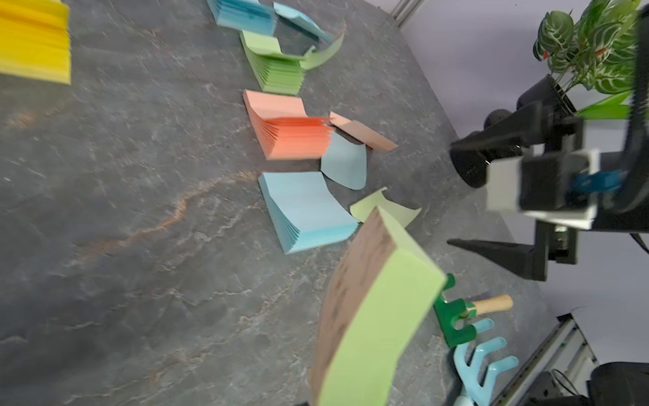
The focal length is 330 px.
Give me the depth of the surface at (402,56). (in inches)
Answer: Somewhere near 28.4 in.
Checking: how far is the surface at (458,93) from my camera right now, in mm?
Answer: Around 747 mm.
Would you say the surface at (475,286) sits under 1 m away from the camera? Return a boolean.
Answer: True
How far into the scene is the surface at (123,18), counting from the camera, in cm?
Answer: Maybe 32.5 cm.
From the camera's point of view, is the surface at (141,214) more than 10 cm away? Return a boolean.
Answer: True
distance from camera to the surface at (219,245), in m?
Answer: 0.268 m or so.
